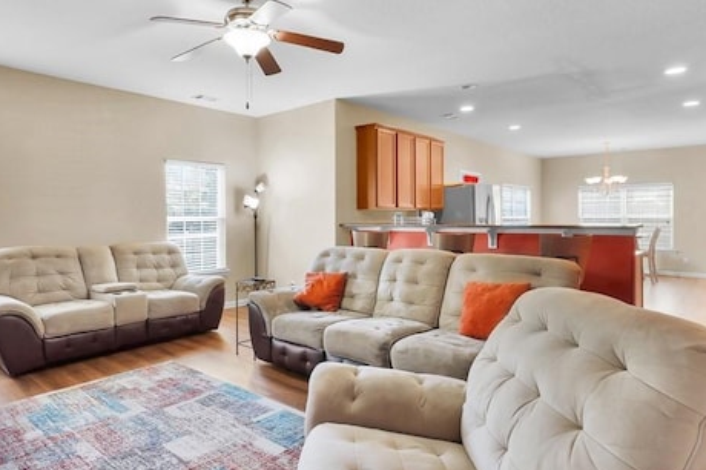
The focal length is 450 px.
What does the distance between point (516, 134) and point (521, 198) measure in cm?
271

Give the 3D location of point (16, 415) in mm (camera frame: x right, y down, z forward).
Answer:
(-2175, 1162, 2694)

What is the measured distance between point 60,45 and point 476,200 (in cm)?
557

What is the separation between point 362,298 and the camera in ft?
12.4

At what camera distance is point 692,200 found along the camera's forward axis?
32.5 ft

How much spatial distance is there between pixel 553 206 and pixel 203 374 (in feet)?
33.2

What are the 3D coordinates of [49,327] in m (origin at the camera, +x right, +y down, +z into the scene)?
(-2.52, 0.77, 3.47)

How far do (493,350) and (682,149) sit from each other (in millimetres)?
10563

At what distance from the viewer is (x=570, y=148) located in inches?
390

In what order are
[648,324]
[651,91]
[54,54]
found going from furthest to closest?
1. [651,91]
2. [54,54]
3. [648,324]

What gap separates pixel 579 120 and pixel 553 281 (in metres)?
5.06

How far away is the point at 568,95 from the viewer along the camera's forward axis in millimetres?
5683

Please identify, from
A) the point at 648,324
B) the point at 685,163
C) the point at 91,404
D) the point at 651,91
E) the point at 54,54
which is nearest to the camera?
the point at 648,324

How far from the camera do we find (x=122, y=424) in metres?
2.66

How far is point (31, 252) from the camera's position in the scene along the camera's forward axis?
394cm

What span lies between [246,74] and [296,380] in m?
2.98

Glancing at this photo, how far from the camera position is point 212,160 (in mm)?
5790

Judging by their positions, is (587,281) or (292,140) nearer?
(587,281)

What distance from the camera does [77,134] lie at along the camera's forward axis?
4.45 m

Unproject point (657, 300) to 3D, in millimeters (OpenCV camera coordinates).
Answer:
(4495, 953, 7276)

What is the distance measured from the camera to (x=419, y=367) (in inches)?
112

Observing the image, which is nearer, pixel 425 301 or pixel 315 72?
pixel 425 301
